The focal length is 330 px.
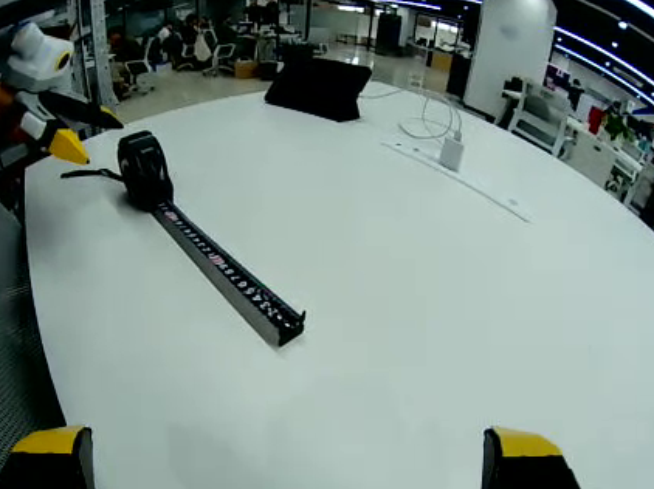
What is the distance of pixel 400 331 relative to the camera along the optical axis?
0.256 meters

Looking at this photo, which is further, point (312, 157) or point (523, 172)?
point (523, 172)

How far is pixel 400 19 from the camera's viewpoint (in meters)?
5.192

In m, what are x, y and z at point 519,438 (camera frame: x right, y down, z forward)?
(0.070, 0.063, 0.085)

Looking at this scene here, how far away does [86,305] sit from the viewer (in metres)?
0.228

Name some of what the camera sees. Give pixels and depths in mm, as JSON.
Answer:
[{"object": "blade", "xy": [227, 273], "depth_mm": 267}, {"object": "case", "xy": [143, 163], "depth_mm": 316}]

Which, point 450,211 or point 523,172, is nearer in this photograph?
point 450,211

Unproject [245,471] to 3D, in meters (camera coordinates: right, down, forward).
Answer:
(-0.044, 0.133, 0.156)

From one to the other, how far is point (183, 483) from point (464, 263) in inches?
12.86

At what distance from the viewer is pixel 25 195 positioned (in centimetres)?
36.5

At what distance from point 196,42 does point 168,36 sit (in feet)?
1.772

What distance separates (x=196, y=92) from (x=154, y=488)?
438.3 cm

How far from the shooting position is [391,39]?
17.842 ft

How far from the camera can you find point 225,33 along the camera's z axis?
442.3 cm

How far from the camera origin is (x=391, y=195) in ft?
1.411

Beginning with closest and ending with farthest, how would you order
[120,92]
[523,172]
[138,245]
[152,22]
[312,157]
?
1. [138,245]
2. [312,157]
3. [523,172]
4. [120,92]
5. [152,22]

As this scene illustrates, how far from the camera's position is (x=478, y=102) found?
4.749 meters

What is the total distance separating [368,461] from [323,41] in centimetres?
651.3
